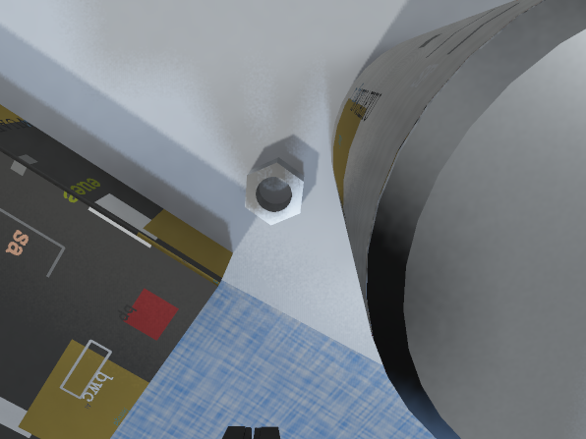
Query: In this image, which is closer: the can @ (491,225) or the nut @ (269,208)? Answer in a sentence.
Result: From the camera's viewpoint, the closer of the can @ (491,225) and the nut @ (269,208) is the can.
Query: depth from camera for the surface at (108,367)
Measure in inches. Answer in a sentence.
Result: From the viewpoint of this photo, the surface at (108,367) is 6.2 inches away.
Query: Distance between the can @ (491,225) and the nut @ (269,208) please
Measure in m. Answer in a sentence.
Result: Measured point to point, the can @ (491,225) and the nut @ (269,208) are 0.112 meters apart.
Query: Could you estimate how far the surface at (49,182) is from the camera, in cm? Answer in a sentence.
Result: In this image, the depth of the surface at (49,182) is roughly 13.8 centimeters.
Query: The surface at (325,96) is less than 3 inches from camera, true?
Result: no
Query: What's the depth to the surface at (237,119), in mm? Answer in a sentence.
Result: The surface at (237,119) has a depth from the camera of 157 millimeters.
